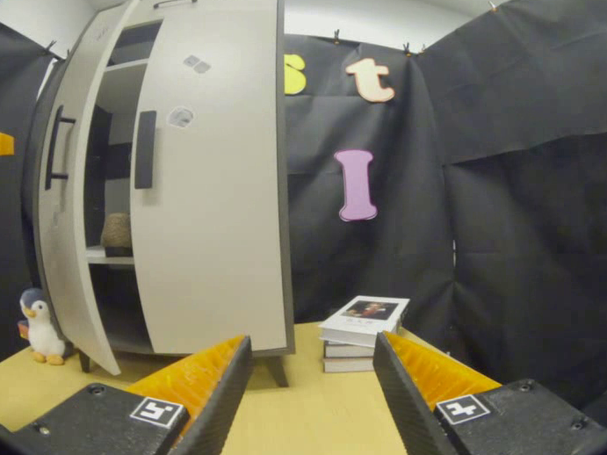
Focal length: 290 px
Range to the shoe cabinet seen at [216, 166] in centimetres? 43.2
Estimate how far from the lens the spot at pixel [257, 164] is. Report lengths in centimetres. 45.3
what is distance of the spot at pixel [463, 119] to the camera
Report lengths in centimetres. 93.7
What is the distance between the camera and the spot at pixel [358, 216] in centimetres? 104.4
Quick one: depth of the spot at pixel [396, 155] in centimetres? 108.4
